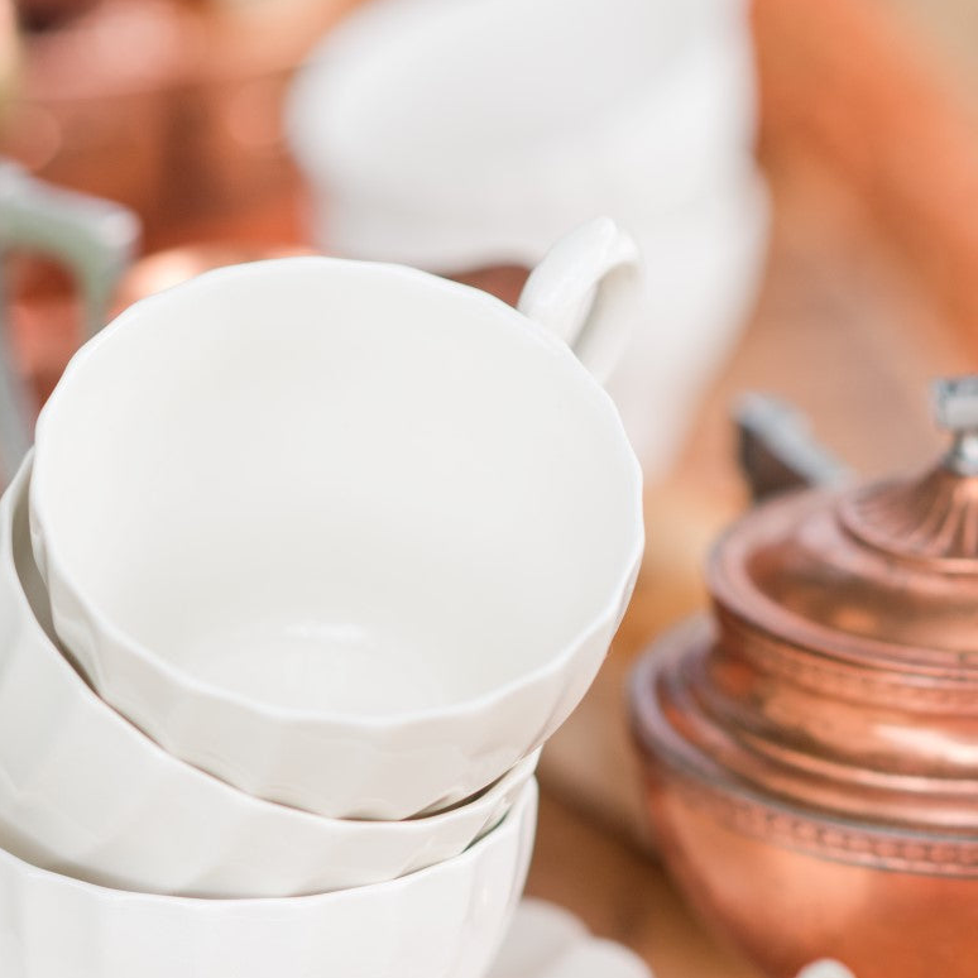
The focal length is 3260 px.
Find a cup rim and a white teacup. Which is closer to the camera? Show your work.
Cup rim: pixel (343, 718), depth ≈ 43.3 cm
White teacup: pixel (346, 519), depth ≈ 50.7 cm
Depths: 43.3 < 50.7
Closer: cup rim
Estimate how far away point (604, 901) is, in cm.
63.8
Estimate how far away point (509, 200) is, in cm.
70.3
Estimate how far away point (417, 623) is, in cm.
51.2
